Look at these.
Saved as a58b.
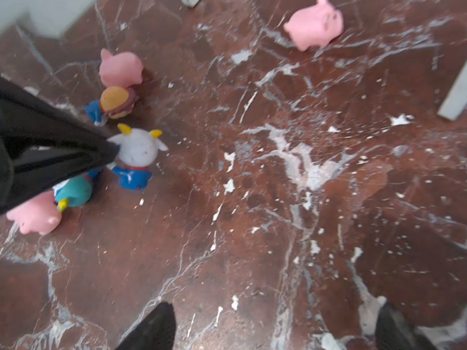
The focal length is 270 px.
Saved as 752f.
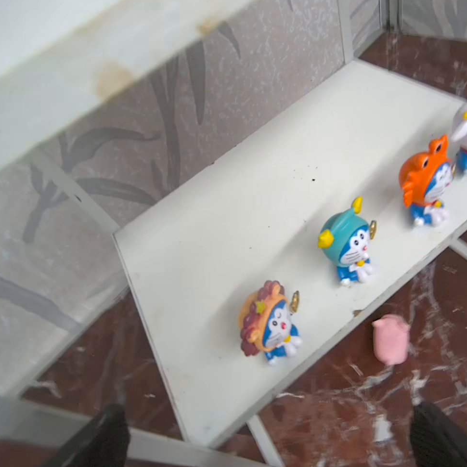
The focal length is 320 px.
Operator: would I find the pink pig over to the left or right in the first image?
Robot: right
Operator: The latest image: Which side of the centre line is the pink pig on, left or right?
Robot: right
